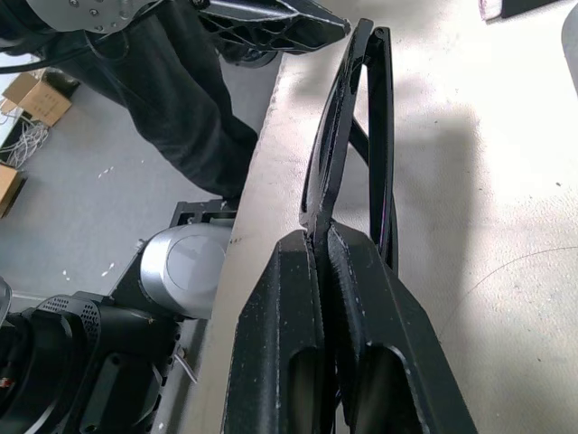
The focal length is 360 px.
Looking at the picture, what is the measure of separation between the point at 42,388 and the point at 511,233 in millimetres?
273

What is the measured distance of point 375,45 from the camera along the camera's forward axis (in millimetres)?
119

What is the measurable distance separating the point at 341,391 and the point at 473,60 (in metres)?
0.15

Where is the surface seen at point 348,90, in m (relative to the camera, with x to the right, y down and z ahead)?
(0.019, -0.035, 0.105)

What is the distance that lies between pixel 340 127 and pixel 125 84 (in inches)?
24.08

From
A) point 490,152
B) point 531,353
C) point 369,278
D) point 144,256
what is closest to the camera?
point 369,278

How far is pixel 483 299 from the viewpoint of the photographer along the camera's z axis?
11.5 cm

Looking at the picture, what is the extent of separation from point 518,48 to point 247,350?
0.544ft

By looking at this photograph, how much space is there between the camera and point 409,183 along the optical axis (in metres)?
0.14

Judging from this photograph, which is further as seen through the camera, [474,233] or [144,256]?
[144,256]

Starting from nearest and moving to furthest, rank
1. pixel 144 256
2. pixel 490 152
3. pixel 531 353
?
pixel 531 353 → pixel 490 152 → pixel 144 256

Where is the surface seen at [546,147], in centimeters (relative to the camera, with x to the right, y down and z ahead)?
(9.4, -2.2, 12.7)

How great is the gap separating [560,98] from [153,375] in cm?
31.5

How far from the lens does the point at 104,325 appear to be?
0.27 meters

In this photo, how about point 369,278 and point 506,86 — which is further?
point 506,86

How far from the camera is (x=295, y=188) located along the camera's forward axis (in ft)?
0.56

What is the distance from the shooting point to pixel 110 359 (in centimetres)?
26.2

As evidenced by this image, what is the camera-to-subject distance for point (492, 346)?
0.11 metres

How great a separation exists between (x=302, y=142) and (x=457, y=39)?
86 millimetres

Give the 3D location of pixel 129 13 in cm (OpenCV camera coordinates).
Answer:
(-8.1, -10.5, 19.2)

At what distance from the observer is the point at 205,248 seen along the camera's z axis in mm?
330

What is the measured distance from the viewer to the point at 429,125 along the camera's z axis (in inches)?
6.02
